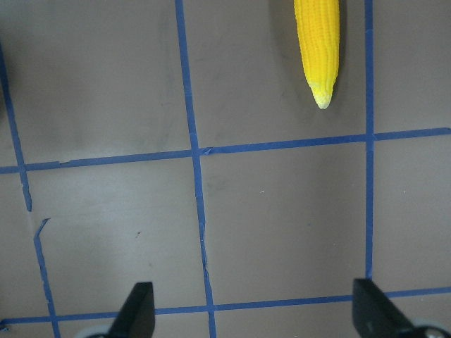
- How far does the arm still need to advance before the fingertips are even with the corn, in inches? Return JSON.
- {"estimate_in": 9.4}
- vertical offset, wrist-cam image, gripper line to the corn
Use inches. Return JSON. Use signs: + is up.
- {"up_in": 7.1}
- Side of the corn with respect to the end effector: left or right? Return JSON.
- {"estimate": "right"}
